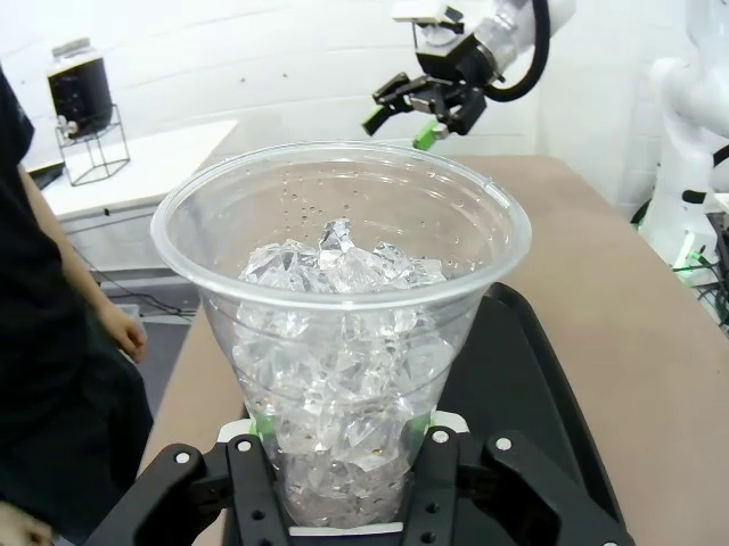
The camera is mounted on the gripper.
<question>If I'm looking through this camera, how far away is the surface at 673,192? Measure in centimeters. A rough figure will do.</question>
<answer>Approximately 55 cm.</answer>
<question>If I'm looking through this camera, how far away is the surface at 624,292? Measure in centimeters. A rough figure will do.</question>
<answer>Approximately 40 cm.</answer>
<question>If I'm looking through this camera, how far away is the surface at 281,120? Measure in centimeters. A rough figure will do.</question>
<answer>Approximately 147 cm.</answer>
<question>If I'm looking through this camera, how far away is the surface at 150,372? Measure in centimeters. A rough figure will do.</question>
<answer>Approximately 143 cm.</answer>
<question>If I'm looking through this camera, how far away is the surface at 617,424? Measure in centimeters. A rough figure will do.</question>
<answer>Approximately 28 cm.</answer>
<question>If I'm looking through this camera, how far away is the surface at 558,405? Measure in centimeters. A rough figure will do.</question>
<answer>Approximately 29 cm.</answer>
